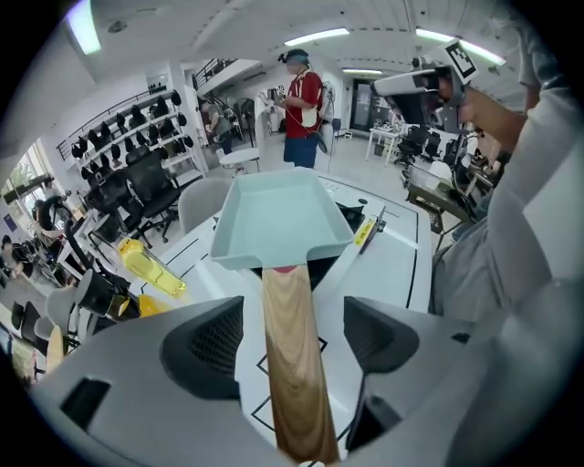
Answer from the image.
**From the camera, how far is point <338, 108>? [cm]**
Its depth is about 385.4 centimetres.

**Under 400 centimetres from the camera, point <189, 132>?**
yep

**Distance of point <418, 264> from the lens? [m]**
I'd estimate 0.260 metres.

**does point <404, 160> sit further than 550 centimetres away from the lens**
nope

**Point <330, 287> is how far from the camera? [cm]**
Depth: 17.3 centimetres.

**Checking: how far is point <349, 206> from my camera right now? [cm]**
Somewhere near 27.4 centimetres.

